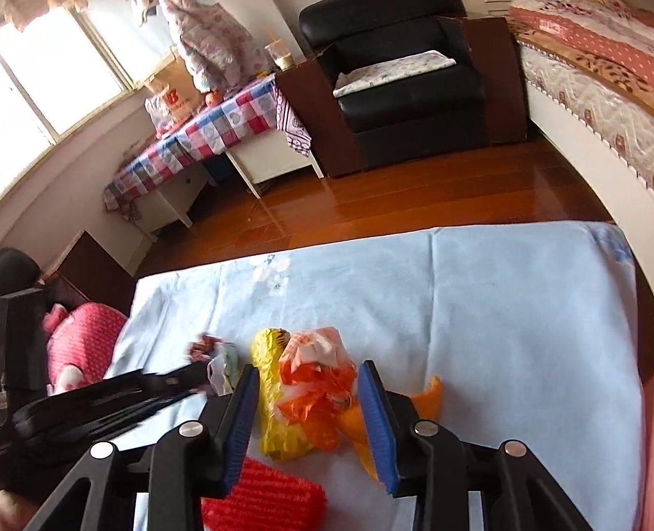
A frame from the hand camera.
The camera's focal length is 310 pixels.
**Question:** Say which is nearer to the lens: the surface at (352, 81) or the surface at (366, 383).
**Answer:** the surface at (366, 383)

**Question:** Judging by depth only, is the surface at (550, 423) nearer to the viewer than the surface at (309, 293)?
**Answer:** yep

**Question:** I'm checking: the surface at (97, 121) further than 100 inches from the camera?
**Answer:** nope

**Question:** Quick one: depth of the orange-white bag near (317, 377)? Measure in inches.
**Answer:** 6.0 inches

